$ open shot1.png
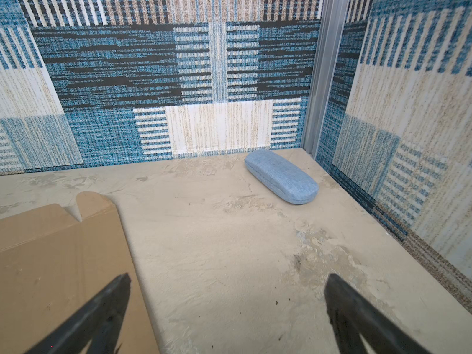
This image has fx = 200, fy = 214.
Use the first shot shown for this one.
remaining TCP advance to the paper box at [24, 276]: 101 millimeters
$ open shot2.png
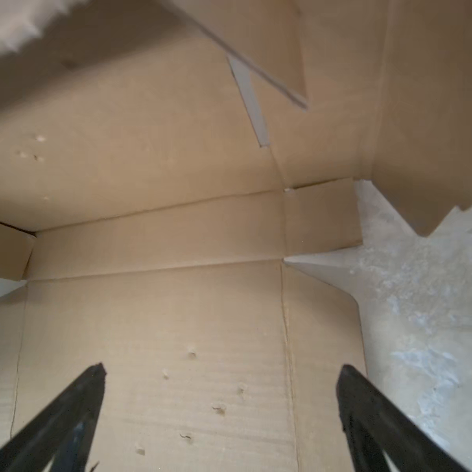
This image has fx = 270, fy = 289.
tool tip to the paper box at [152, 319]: 142 millimeters
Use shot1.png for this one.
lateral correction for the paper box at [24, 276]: left
